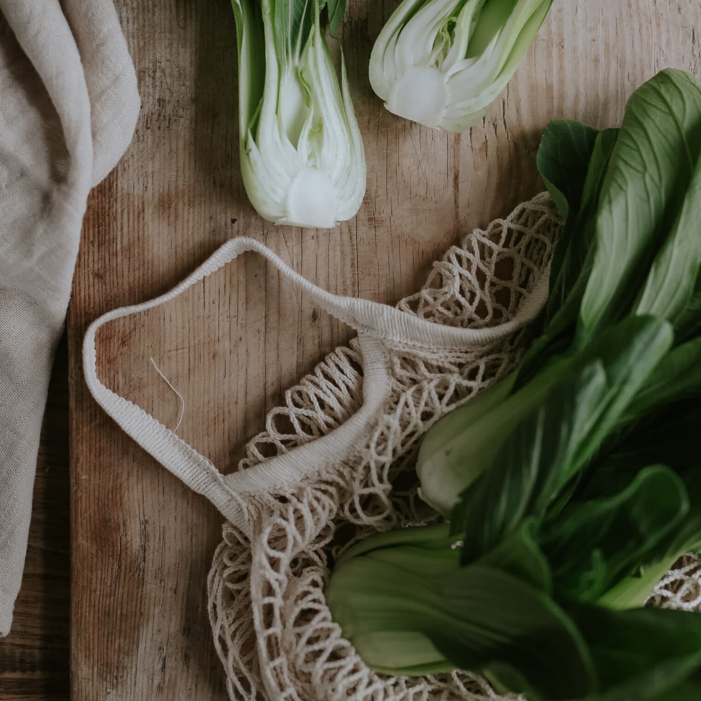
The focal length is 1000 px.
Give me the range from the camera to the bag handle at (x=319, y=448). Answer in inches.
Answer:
17.8
